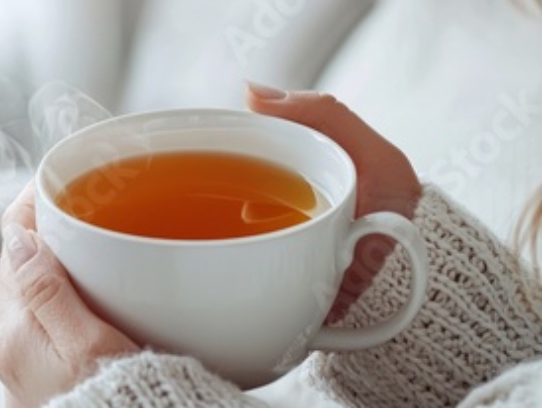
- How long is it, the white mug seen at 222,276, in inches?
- 5.4in.
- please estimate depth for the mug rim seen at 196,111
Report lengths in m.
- 0.723m.
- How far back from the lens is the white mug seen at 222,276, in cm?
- 64.1cm.
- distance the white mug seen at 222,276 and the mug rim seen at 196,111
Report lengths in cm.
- 10.2cm.
